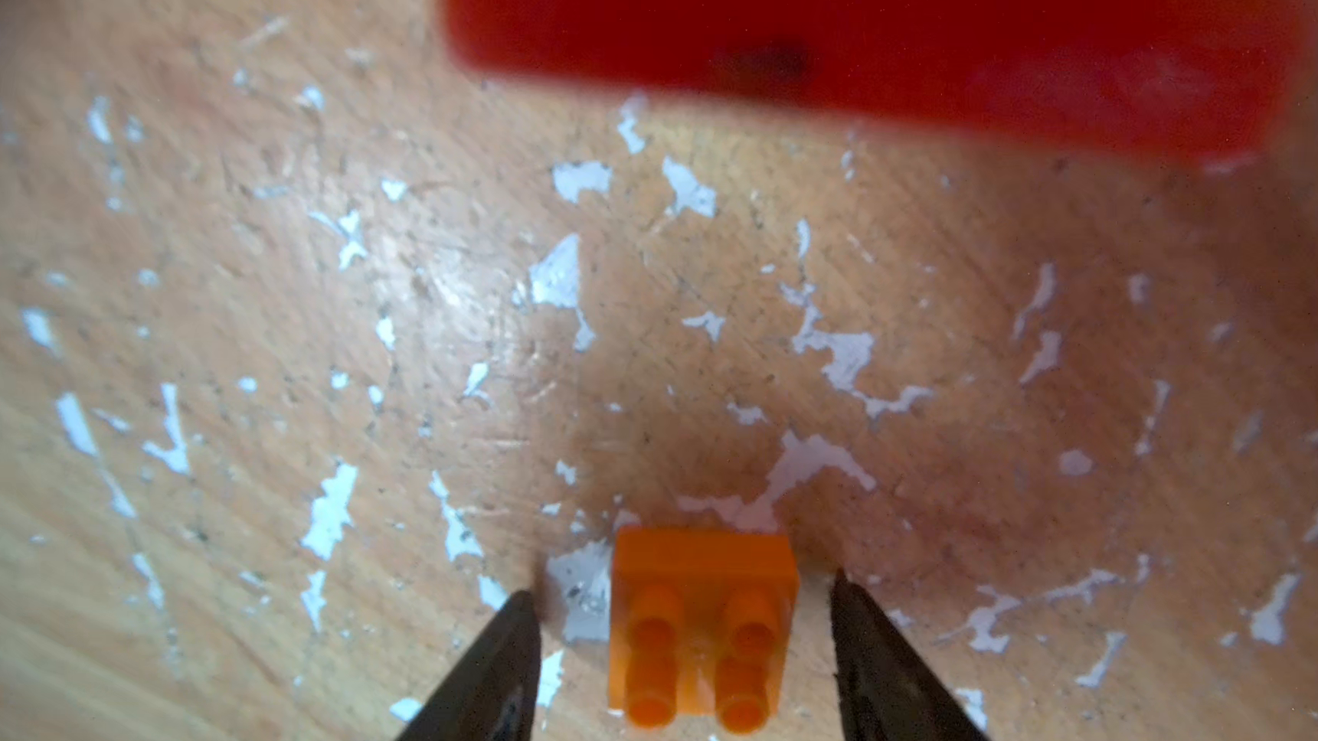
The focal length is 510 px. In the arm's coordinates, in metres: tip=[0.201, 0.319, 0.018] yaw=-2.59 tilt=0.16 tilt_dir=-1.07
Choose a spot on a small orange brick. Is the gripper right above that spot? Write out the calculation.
Small orange brick: at (704, 629)
Going straight down, the gripper lands at: (690, 615)
Offset right in the picture ≈ 0.002 m
Offset up in the picture ≈ 0.003 m
Picture right, in the arm's axes = (cos(yaw), sin(yaw)) = (cos(-2.59), sin(-2.59)) = (-0.852, -0.524)
Picture up, in the arm's axes = (-sin(yaw), cos(yaw)) = (0.524, -0.852)
Move = offset right * picture right + offset up * picture up = 0.002 * (-0.852, -0.524) + 0.003 * (0.524, -0.852) = (0.000, -0.004) m
New position = tip + move = (0.201, 0.319) + (0.000, -0.004) = (0.201, 0.315) m
Length of the move = sqrt(0.000^2 + (-0.004)^2) = 0.004 m
Lined up (within 0.02 m)? 0.004 < 0.02, so yes
